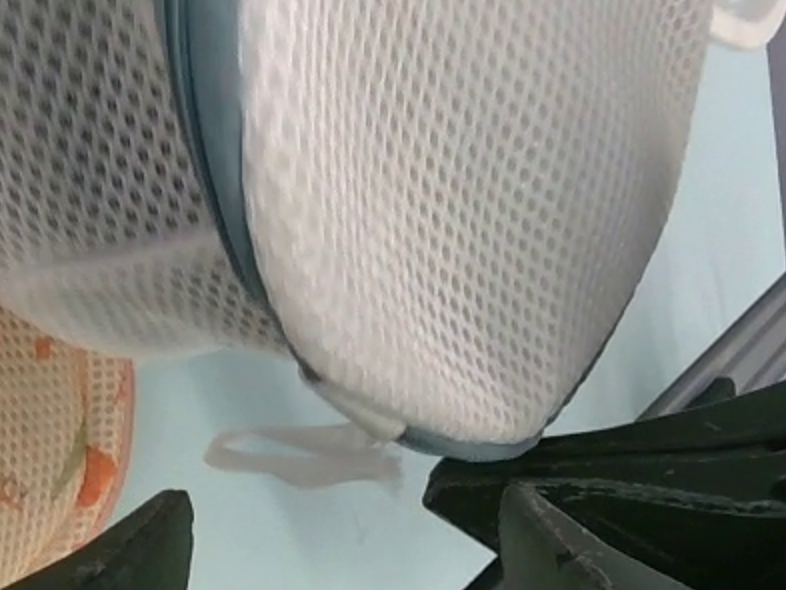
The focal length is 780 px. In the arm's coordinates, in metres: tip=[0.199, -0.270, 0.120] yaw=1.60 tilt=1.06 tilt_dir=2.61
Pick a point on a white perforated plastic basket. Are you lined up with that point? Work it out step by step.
White perforated plastic basket: at (753, 25)
Where the gripper would land, going straight down: (112, 465)
Error right in the picture ≈ 0.272 m
Error up in the picture ≈ 0.179 m
Picture right, in the arm's axes = (cos(yaw), sin(yaw)) = (cos(1.60), sin(1.60)) = (-0.029, 1.000)
Picture up, in the arm's axes = (-sin(yaw), cos(yaw)) = (-1.000, -0.029)
Move = error right × picture right + error up × picture up = 0.272 × (-0.029, 1.000) + 0.179 × (-1.000, -0.029) = (-0.187, 0.267) m
Target = tip + move = (0.199, -0.270) + (-0.187, 0.267) = (0.012, -0.003) m
Distance to move = √((-0.187)² + 0.267²) = 0.326 m
Lined up (within 0.02 m)? 0.326 ≥ 0.02, so no
